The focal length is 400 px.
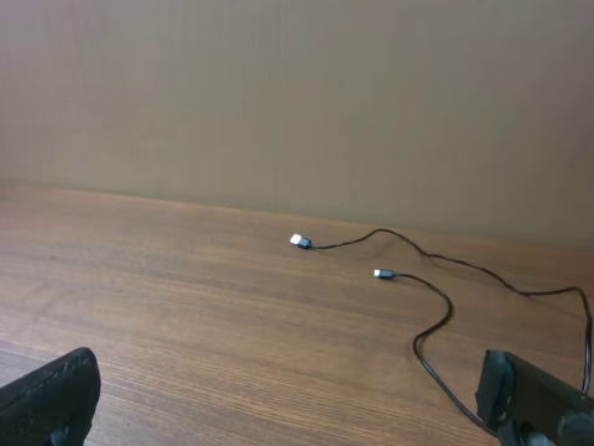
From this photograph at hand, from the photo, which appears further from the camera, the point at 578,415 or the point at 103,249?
the point at 103,249

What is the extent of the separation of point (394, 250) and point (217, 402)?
32.3 cm

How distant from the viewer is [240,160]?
66.4cm

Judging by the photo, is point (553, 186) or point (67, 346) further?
point (553, 186)

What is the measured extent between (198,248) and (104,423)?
27.9cm

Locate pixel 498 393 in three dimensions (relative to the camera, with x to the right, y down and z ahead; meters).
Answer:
(0.045, 0.039, 0.090)

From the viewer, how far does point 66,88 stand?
697 mm

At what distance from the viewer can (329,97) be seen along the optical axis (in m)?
0.58

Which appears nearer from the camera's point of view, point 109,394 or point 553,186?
point 109,394

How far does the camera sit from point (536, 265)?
1.693ft

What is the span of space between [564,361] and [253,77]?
0.52m

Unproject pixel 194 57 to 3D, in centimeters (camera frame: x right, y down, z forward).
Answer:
(-15.7, -25.4, 61.4)

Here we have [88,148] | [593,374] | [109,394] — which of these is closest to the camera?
[109,394]

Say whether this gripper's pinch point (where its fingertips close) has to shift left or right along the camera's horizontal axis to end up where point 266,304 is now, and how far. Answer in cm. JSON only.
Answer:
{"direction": "left", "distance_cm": 3.3}

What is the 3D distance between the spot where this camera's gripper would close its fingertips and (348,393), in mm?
260

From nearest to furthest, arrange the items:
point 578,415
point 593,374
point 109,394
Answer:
point 578,415, point 109,394, point 593,374

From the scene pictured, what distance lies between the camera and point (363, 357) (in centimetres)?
36.5

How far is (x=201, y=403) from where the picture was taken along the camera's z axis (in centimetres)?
31.8

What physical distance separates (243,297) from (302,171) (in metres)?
0.26

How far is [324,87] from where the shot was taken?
0.58 m

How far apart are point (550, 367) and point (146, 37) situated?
676 mm

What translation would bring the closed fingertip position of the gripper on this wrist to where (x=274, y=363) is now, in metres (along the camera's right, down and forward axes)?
(-0.020, 0.091, 0.263)

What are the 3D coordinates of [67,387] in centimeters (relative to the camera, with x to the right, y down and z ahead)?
(-4.7, 3.3, 8.1)

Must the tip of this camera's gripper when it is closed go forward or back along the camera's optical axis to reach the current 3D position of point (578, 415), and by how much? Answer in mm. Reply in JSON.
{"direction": "back", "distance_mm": 29}

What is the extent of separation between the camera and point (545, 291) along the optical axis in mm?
463

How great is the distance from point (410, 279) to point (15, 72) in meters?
0.76

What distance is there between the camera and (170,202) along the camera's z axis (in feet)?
2.33
